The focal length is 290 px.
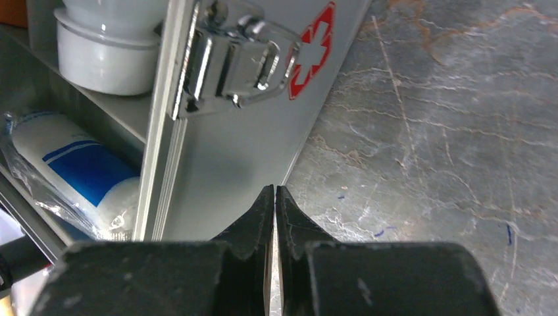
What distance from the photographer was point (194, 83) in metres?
0.08

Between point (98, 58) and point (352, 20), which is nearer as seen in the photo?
point (352, 20)

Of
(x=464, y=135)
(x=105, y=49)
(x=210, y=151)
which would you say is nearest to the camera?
(x=210, y=151)

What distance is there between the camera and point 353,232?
0.607ft

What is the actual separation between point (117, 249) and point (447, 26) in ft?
0.51

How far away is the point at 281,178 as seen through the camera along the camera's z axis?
0.18 metres

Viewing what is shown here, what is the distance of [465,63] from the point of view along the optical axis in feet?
0.43

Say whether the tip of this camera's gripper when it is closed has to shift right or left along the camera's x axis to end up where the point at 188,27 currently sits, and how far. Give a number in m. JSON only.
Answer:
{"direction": "left", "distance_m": 0.021}

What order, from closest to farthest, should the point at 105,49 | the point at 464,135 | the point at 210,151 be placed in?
1. the point at 210,151
2. the point at 464,135
3. the point at 105,49

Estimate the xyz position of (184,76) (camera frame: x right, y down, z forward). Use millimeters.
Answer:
(-25, -22, 77)

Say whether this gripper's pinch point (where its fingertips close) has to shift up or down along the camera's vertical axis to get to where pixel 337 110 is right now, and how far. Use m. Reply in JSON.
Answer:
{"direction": "up", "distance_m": 0.045}

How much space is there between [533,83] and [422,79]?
0.04 m

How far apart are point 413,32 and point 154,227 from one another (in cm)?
14.6

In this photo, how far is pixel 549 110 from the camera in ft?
0.40

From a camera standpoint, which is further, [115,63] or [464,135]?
[115,63]

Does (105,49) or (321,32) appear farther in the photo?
(105,49)

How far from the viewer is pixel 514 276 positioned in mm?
144

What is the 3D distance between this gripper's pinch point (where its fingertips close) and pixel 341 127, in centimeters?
5.7

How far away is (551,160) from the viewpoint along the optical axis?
0.12m

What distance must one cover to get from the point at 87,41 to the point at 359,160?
171 millimetres

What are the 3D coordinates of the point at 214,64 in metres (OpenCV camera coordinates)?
(-0.017, -0.026, 0.078)

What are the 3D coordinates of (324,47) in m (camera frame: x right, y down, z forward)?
(0.021, -0.051, 0.131)

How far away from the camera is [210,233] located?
0.462ft

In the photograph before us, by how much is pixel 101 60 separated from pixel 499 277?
0.25 meters

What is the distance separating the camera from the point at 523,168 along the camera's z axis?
0.13 metres

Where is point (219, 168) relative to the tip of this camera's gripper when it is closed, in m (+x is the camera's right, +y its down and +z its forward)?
(-0.022, -0.013, -0.034)

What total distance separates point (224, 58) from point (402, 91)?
4.15 inches
